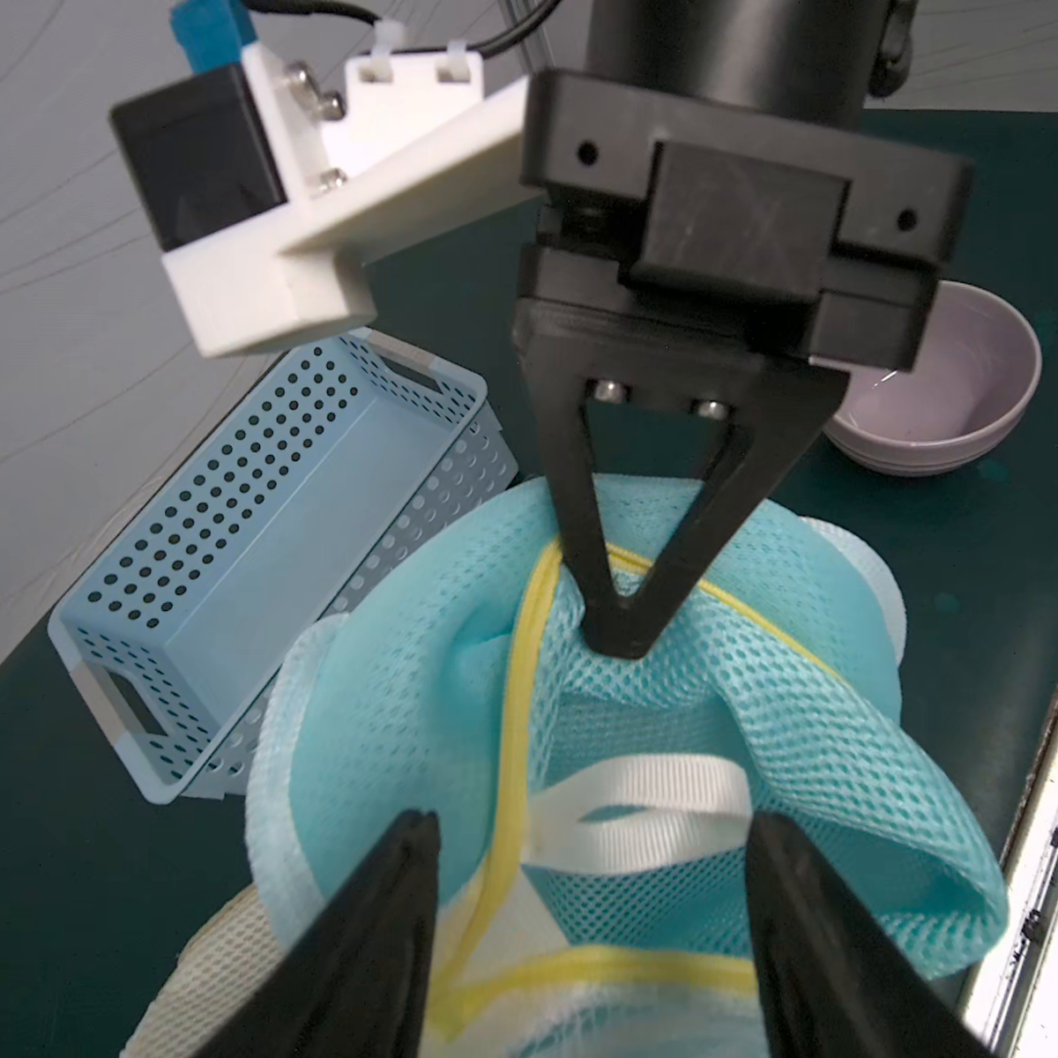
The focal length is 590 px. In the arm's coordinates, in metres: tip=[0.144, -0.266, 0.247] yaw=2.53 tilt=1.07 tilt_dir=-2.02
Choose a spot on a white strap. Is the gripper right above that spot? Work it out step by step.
White strap: at (704, 809)
Spot straight below the gripper: (737, 897)
Error right in the image ≈ 0.014 m, after correcting for the viewing angle (in raw pixels, the point is left of the landing spot)
Error up in the image ≈ 0.010 m
Image right, in the arm's axes = (cos(yaw), sin(yaw)) = (cos(2.53), sin(2.53)) = (-0.819, 0.574)
Image up, in the arm's axes = (-sin(yaw), cos(yaw)) = (-0.574, -0.819)
Move = error right × image right + error up × image up = 0.014 × (-0.819, 0.574) + 0.010 × (-0.574, -0.819) = (-0.017, 0.000) m
Goal = tip + move = (0.144, -0.266) + (-0.017, 0.000) = (0.127, -0.266) m
Length of the move = √((-0.017)² + 0.000²) = 0.017 m
Lined up (within 0.02 m)? 0.017 < 0.02, so yes
